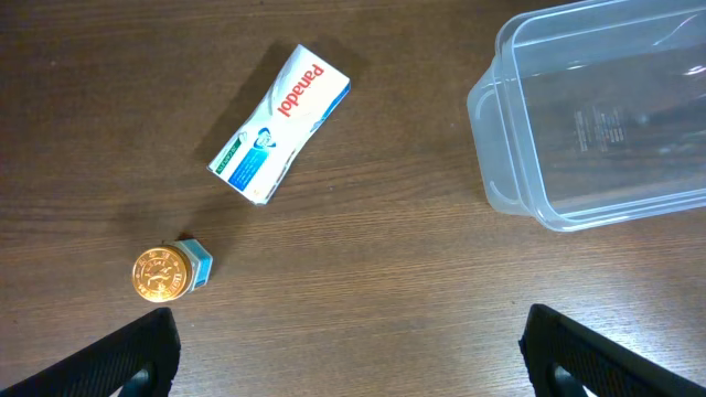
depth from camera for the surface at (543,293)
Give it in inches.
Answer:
11.9
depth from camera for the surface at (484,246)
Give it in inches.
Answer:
11.9
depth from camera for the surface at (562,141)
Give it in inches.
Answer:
12.1
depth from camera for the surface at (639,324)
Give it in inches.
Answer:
11.9
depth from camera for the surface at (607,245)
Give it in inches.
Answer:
12.1
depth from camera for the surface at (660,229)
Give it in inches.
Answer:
12.1
